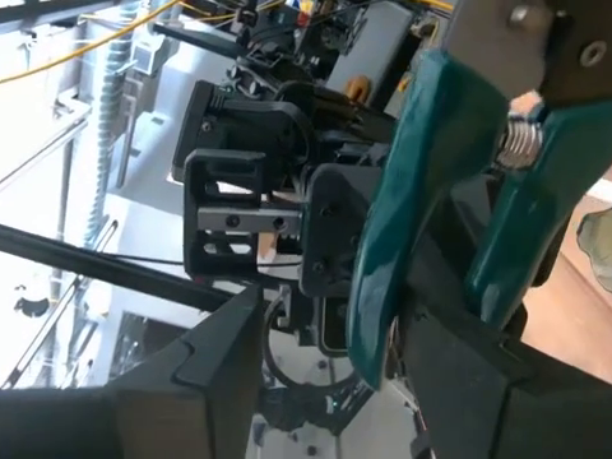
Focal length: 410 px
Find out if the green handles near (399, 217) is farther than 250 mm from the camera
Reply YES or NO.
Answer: NO.
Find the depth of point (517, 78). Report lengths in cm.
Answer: Point (517, 78) sits about 8.4 cm away.
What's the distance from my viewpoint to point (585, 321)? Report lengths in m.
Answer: Maybe 0.454 m.
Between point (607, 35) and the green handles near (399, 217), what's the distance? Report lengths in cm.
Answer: Estimated: 5.3 cm.
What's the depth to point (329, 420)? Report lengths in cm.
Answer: 88.8 cm.
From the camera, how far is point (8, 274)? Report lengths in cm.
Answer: 384.7 cm from the camera.
